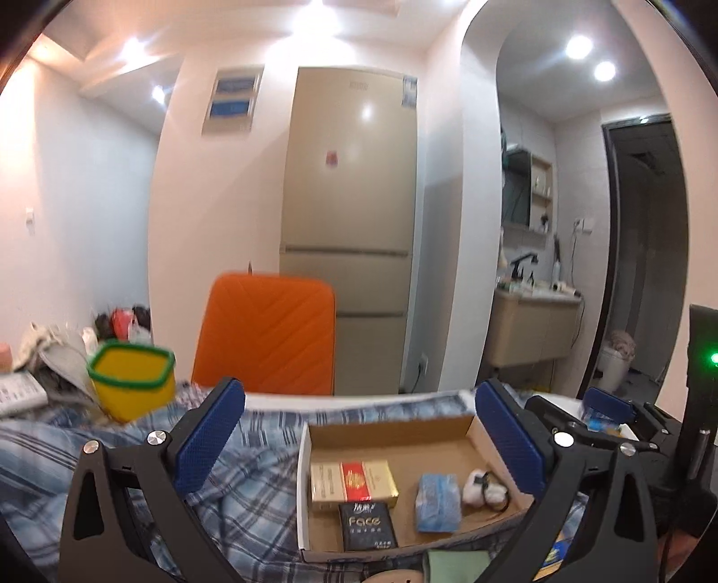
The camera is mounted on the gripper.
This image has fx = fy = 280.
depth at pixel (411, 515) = 21.9 cm
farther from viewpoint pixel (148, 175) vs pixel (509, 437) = Pixel (148, 175)
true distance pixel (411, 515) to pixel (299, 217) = 95.8 cm
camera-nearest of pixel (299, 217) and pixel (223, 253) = Pixel (299, 217)
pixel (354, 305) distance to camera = 107.5 cm
